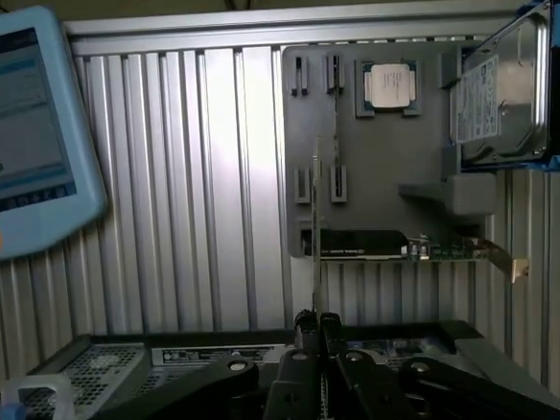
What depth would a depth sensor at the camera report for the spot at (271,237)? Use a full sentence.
In this image, the depth of the spot at (271,237) is roughly 405 millimeters.
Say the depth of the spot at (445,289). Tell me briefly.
The scene depth at the spot at (445,289) is 403 millimeters.
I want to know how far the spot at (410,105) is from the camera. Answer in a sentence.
The camera's distance to the spot at (410,105) comes out to 369 millimeters.
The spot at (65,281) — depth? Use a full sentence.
The distance between the lens and the spot at (65,281) is 413 millimeters.
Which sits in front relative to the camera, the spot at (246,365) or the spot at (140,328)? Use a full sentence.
In the depth comparison of the spot at (246,365) and the spot at (140,328), the closer one is the spot at (246,365).
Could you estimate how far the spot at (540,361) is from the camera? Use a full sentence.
The image puts the spot at (540,361) at a depth of 403 millimeters.
